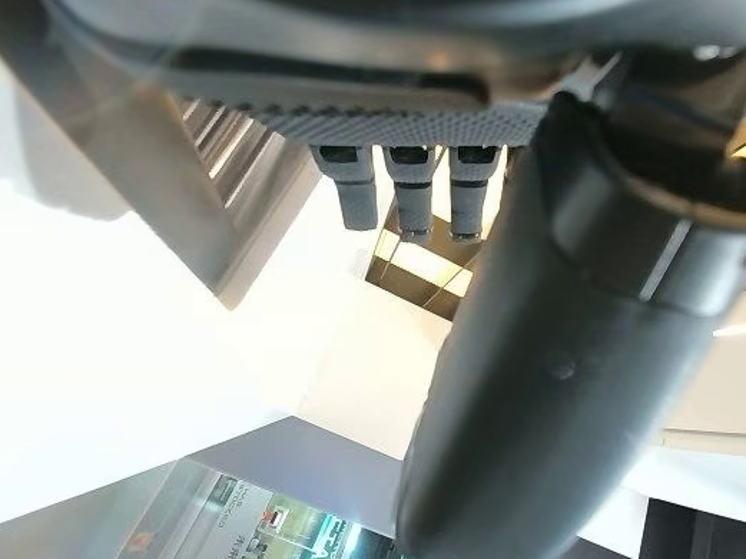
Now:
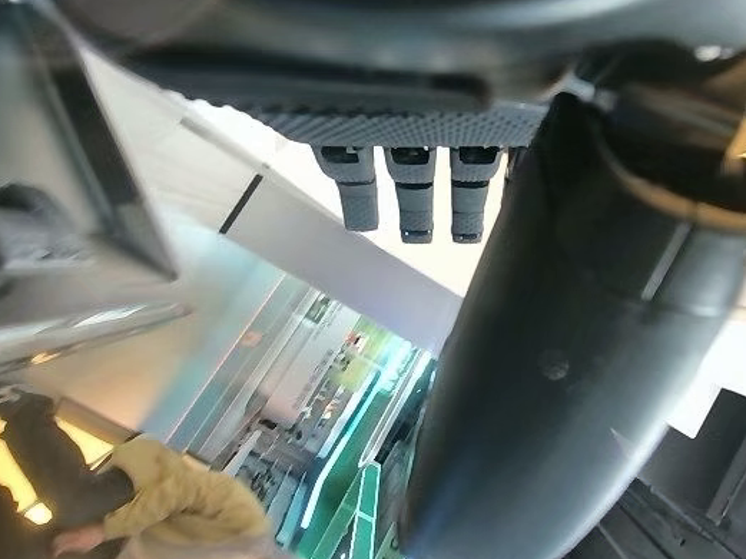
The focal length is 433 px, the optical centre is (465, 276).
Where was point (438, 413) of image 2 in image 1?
on the gripper
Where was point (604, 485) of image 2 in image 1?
on the gripper
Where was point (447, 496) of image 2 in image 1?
on the gripper
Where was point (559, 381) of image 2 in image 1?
on the gripper
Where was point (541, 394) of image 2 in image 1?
on the gripper
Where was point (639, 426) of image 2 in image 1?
on the gripper
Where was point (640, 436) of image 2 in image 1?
on the gripper
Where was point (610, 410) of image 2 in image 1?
on the gripper
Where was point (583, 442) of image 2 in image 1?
on the gripper
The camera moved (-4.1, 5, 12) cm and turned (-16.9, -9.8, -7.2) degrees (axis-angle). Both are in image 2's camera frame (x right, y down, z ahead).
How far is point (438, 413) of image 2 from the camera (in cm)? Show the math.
In image 1: it moves with the camera, so can't triangulate
Depth by eye ≈ 7.9 cm
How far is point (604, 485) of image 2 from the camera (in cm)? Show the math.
In image 1: it moves with the camera, so can't triangulate
Depth by eye ≈ 7.3 cm
